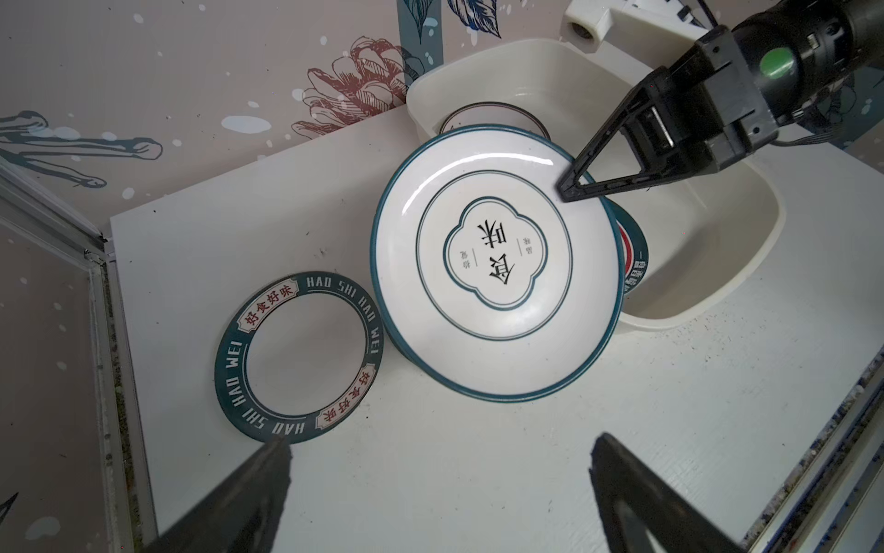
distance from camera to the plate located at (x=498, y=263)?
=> Approx. 22.1 centimetres.
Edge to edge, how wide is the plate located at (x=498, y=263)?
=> Approx. 17.9 centimetres.
